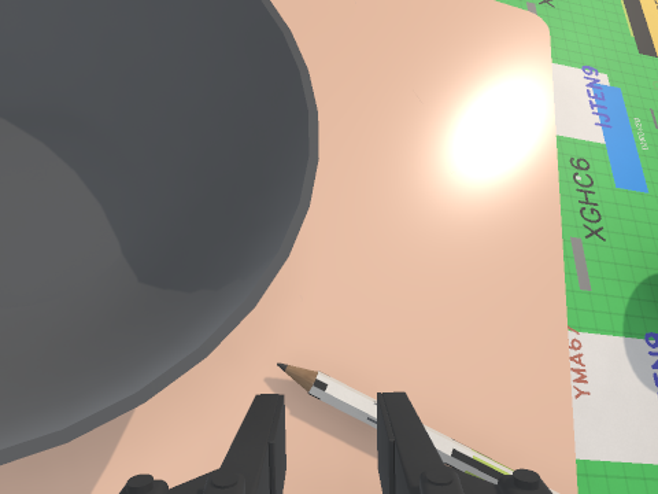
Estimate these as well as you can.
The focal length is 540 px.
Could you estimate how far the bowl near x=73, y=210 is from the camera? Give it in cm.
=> 19.1
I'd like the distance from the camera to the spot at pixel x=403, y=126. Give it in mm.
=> 249
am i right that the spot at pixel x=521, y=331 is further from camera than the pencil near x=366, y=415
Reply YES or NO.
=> YES.
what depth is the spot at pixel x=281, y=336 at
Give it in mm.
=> 193
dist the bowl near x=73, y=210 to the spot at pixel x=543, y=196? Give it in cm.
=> 20.0
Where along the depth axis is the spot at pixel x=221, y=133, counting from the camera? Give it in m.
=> 0.196
